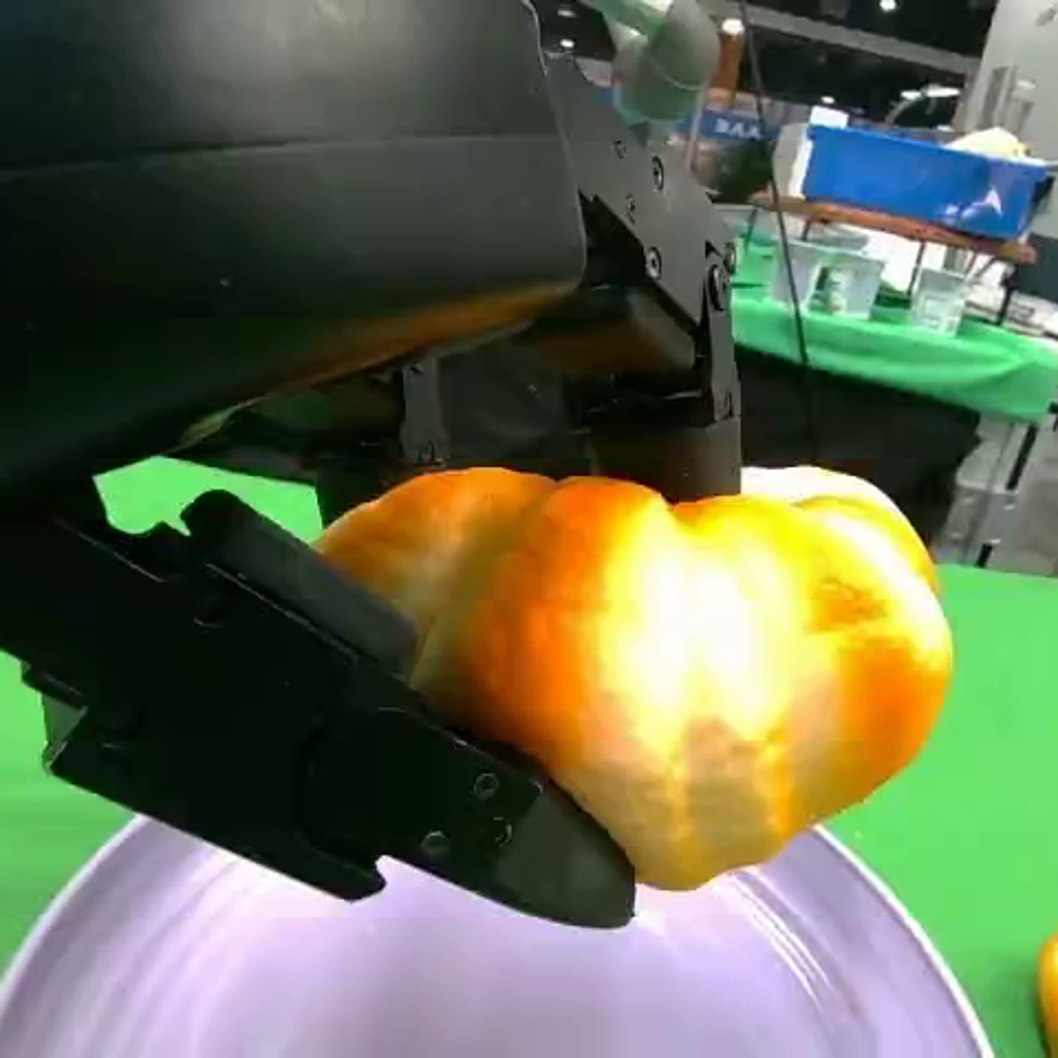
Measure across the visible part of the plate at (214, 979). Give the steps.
True size ≈ 18.5 cm
Edge pixels: (29, 937), (926, 937)
Size in pixels = 926 - 29 = 897 px
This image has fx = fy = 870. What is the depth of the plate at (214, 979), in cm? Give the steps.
Distance from the camera = focal length × true size / size in pixels = 870 × 18.5 / 897 = 17.9 cm
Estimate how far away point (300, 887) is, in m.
0.211
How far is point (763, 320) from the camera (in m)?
0.789
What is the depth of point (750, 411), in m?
0.827
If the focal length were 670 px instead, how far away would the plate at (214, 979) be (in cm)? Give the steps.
Distance from the camera = focal length × true size / size in pixels = 670 × 18.5 / 897 = 13.8 cm
